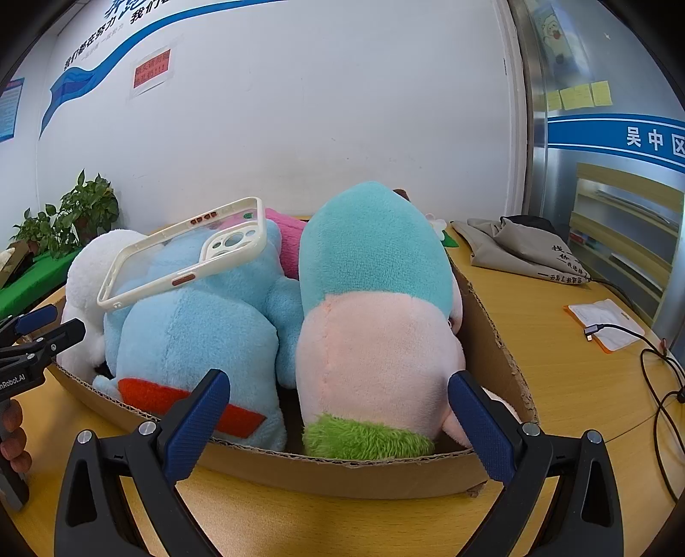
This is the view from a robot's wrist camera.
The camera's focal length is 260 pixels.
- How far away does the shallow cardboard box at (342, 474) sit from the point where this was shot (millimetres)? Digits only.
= 92
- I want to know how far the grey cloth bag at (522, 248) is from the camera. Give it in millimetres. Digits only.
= 435
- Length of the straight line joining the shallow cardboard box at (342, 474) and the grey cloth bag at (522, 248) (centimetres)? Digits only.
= 53.6
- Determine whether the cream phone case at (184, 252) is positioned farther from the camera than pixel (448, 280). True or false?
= true
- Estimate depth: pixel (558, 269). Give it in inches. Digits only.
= 16.0
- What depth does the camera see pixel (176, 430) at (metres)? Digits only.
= 0.062
